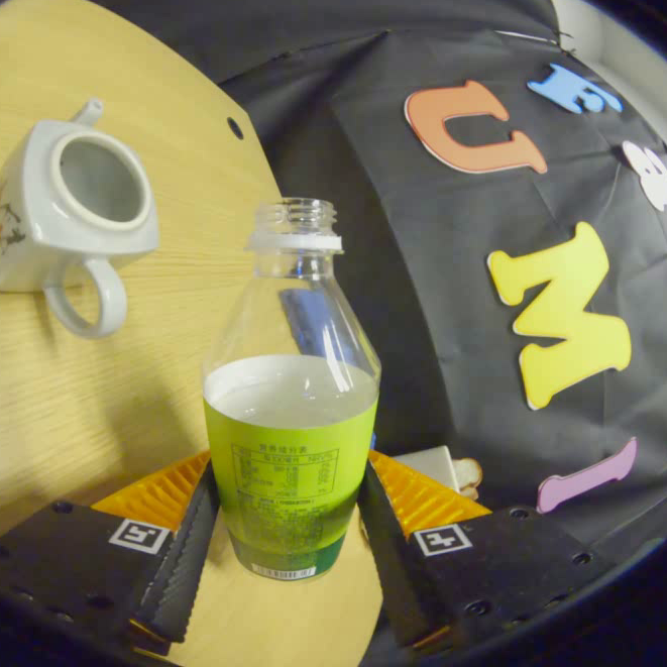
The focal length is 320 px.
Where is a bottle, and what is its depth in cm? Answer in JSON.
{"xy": [289, 367], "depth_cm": 9.2}
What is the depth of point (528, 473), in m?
0.459
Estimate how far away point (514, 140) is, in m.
0.520
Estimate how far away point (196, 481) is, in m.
0.102
